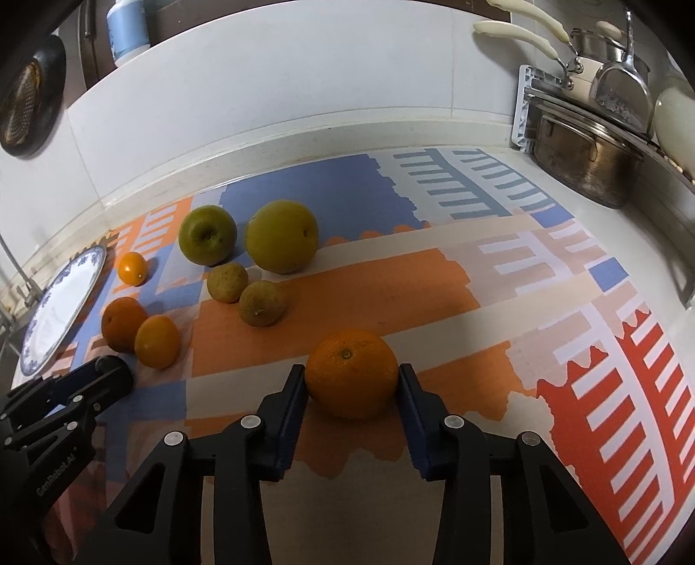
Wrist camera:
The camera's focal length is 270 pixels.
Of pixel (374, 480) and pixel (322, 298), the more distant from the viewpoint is pixel (322, 298).
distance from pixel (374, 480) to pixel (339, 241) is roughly 16.1 centimetres
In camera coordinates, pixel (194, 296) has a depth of 17.6 centimetres.
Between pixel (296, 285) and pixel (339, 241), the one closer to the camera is pixel (296, 285).
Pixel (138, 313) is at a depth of 14.1 centimetres.
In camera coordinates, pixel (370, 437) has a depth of 10.9 centimetres.
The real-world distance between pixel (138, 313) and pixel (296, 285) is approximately 11.7 centimetres.
